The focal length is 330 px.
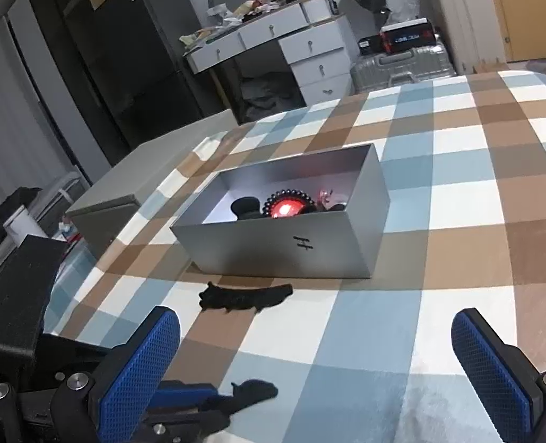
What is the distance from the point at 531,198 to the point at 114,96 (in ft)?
8.99

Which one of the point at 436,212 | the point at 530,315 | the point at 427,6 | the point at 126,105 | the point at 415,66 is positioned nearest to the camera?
the point at 530,315

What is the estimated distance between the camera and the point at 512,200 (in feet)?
0.72

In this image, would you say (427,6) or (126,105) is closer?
(427,6)

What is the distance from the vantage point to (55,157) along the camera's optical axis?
289.3 cm

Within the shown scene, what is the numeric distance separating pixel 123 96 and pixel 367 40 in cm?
185.3

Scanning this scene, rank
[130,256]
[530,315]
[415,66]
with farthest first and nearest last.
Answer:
[415,66], [130,256], [530,315]

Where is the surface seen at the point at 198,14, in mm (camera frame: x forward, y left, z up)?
(2069, 616, 1541)

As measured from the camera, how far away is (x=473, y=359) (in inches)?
3.25

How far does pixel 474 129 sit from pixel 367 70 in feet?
3.90

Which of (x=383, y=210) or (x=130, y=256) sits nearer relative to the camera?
(x=383, y=210)

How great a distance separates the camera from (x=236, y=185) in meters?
0.37

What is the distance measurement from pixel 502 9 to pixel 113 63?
2.70 metres

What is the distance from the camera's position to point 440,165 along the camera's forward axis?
30.4 centimetres

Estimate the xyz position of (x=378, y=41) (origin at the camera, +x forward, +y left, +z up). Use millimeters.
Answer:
(1359, -487, 881)

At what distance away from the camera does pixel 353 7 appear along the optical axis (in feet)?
5.44

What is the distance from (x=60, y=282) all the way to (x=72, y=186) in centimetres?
107.0

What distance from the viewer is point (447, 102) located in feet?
1.37

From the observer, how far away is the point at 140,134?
7.962ft

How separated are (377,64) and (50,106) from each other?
9.948 feet

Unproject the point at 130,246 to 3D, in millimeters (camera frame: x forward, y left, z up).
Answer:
(490, 230, -40)

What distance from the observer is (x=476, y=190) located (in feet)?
0.82
